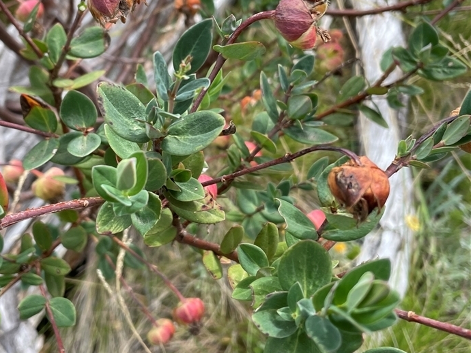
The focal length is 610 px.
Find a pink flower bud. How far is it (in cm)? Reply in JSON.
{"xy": [301, 18], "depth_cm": 21.3}
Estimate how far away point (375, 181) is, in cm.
18.7
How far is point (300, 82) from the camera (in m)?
0.267
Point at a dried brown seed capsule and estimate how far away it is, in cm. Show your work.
Location: (359, 187)
Edges: (331, 170), (385, 202)
Span in the image = sqrt((385 - 331)**2 + (202 - 170)**2) = 63 px
True span ~ 1.9 cm
Depth = focal length * true span / span in the image = 610 * 1.9 / 63 = 18.4 cm
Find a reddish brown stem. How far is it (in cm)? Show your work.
Location: (230, 42)
Edges: (189, 112), (264, 11)
Span in the image = sqrt((264 - 189)**2 + (112 - 11)**2) = 126 px
True span ~ 4.3 cm
Depth = focal length * true span / span in the image = 610 * 4.3 / 126 = 20.8 cm
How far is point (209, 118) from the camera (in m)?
0.196
